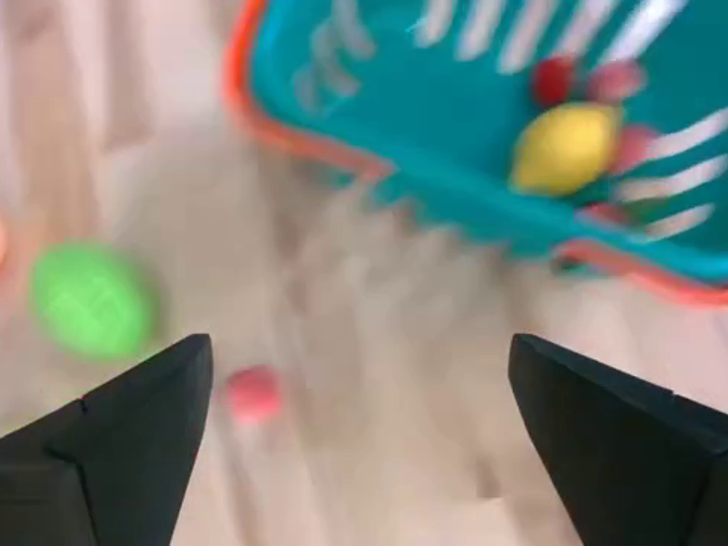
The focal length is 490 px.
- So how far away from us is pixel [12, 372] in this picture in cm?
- 25.3 cm.
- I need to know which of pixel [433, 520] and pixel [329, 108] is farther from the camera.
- Pixel [329, 108].
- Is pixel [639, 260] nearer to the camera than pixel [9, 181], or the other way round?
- Pixel [639, 260].
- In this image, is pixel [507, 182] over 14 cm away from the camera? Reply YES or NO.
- YES.
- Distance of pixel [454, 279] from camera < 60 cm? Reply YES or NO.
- YES.
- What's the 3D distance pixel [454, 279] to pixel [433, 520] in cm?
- 12.3 cm.
